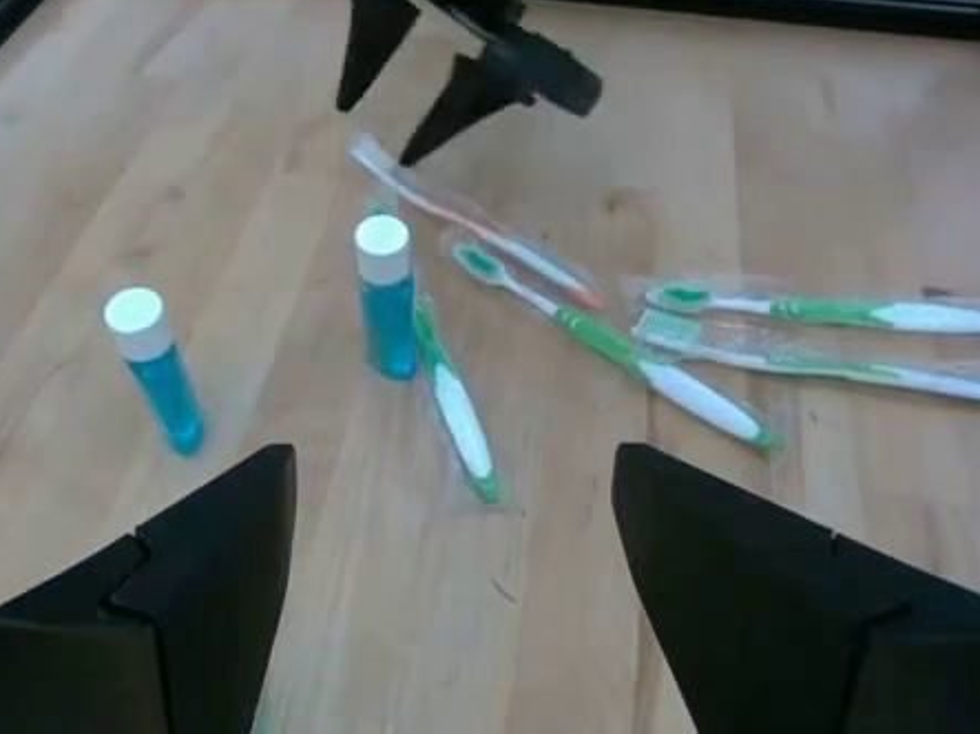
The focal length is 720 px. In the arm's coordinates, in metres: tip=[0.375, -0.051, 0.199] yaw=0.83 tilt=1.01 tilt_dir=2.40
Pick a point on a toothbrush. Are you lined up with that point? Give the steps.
Toothbrush: pixel (669, 379)
Going straight down, the gripper lands at: (411, 723)
Offset right in the picture ≈ 0.128 m
Offset up in the picture ≈ 0.149 m
Picture right, in the arm's axes = (cos(yaw), sin(yaw)) = (cos(0.83), sin(0.83)) = (0.675, 0.738)
Picture up, in the arm's axes = (-sin(yaw), cos(yaw)) = (-0.738, 0.675)
Move = offset right * picture right + offset up * picture up = 0.128 * (0.675, 0.738) + 0.149 * (-0.738, 0.675) = (-0.024, 0.195) m
Target = tip + move = (0.375, -0.051) + (-0.024, 0.195) = (0.351, 0.144) m
Distance to move = sqrt((-0.024)^2 + 0.195^2) = 0.196 m
Lined up (within 0.02 m)? 0.196 >= 0.02, so no
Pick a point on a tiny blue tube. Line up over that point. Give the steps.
Tiny blue tube: pixel (138, 321)
Going straight down, the gripper lands at: (411, 723)
Offset right in the picture ≈ -0.104 m
Offset up in the picture ≈ 0.121 m
Picture right, in the arm's axes = (cos(yaw), sin(yaw)) = (cos(0.83), sin(0.83)) = (0.675, 0.738)
Picture up, in the arm's axes = (-sin(yaw), cos(yaw)) = (-0.738, 0.675)
Move = offset right * picture right + offset up * picture up = -0.104 * (0.675, 0.738) + 0.121 * (-0.738, 0.675) = (-0.159, 0.005) m
Target = tip + move = (0.375, -0.051) + (-0.159, 0.005) = (0.216, -0.046) m
Distance to move = sqrt((-0.159)^2 + 0.005^2) = 0.159 m
Lined up before the move (within 0.02 m)? 0.159 >= 0.02, so no
